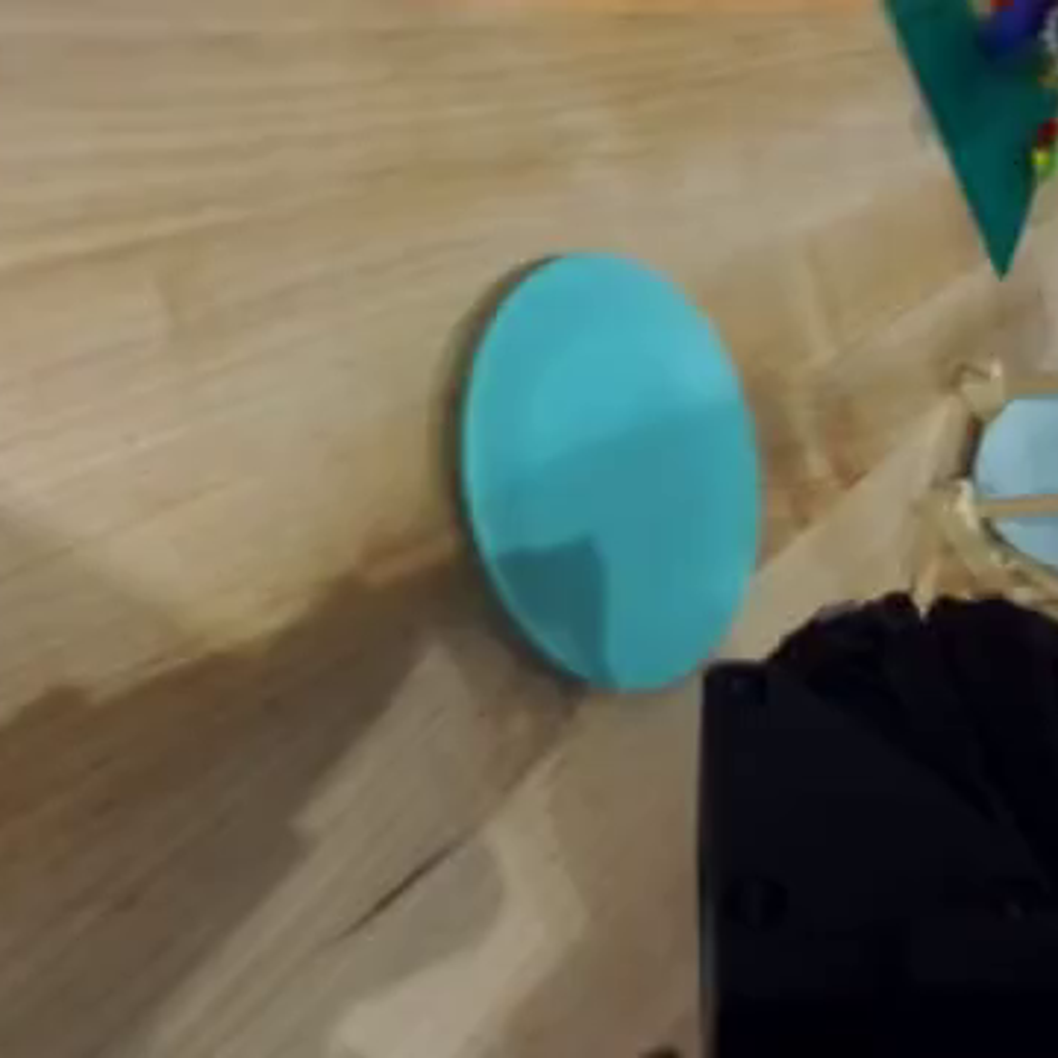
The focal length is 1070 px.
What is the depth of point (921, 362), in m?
0.443
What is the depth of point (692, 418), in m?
0.307
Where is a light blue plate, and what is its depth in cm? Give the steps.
Position in the image: (609, 439)
Opposite edges: (611, 257), (611, 686)
Size in pixels = 686 − 257 = 429 px
True size ≈ 11.1 cm
Depth = focal length × true size / size in pixels = 1070 × 11.1 / 429 = 27.7 cm
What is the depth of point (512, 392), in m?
0.253
